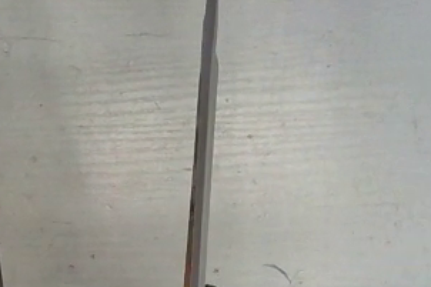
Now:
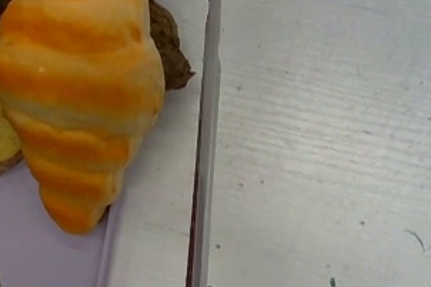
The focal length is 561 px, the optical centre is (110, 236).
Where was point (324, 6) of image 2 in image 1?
[98, 43]
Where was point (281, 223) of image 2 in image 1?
out of view
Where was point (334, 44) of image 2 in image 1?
[122, 82]
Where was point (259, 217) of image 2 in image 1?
out of view
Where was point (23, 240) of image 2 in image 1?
out of view
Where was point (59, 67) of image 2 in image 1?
out of view
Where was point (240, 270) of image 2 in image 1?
out of view
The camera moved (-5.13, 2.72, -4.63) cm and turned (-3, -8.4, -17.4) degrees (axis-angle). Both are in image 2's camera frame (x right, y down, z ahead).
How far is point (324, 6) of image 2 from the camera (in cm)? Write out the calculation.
Same point in image 1: (98, 43)
Lens distortion: small
With the camera's turn undone = (98, 43) rotated by (3, 8.4, 17.4) degrees = (245, 25)
Parallax in x = 245 - 324 = -79 px
Pixels from centre = 245 - 110 = 135 px
Depth = (focal length × move right - pixels from centre × move ahead) / parallax = (561 × (-5.13) - 135 × (-4.63)) / (-79) = (-2877.93 - (-625.05)) / (-79) = -2252.88 / (-79) = 28.5 cm
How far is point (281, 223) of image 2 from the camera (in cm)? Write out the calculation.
Same point in image 1: out of view, so can't triangulate
Depth ≈ 29.0 cm
